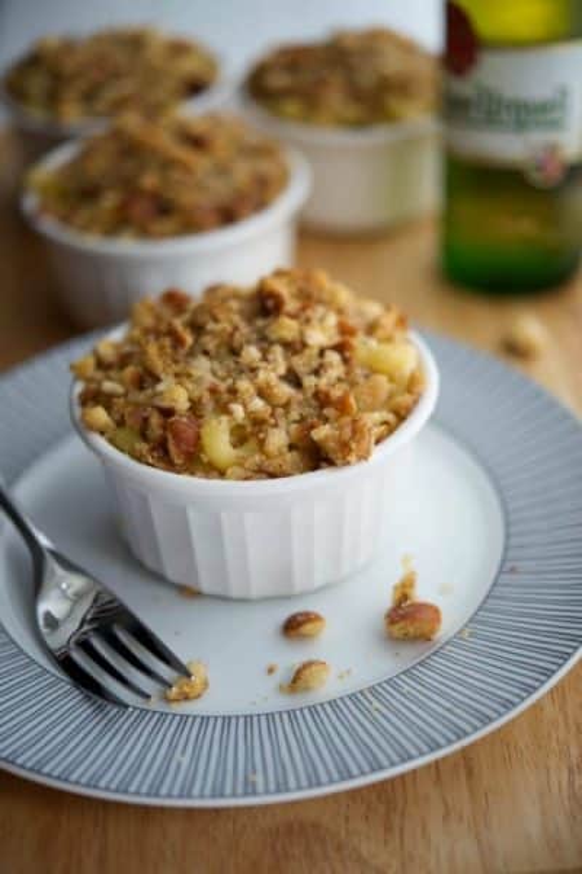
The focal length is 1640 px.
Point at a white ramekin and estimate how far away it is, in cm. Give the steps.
Pixel: (264, 516)
Edge pixels: (124, 533), (400, 498)
Span in pixels = √((400 − 124)² + (533 − 498)²) = 278 px
True span ≈ 7.6 cm
Distance from the camera = focal length × true span ÷ span in pixels = 1640 × 7.6 ÷ 278 = 44.8 cm
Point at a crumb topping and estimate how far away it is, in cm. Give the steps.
Pixel: (252, 380)
Edge pixels: (80, 395), (421, 366)
Span in pixels = √((421 − 80)² + (395 − 366)²) = 342 px
True span ≈ 9.3 cm
Distance from the camera = focal length × true span ÷ span in pixels = 1640 × 9.3 ÷ 342 = 44.6 cm
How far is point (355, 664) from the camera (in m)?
0.43
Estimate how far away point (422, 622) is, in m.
0.43
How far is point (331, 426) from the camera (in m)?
0.43
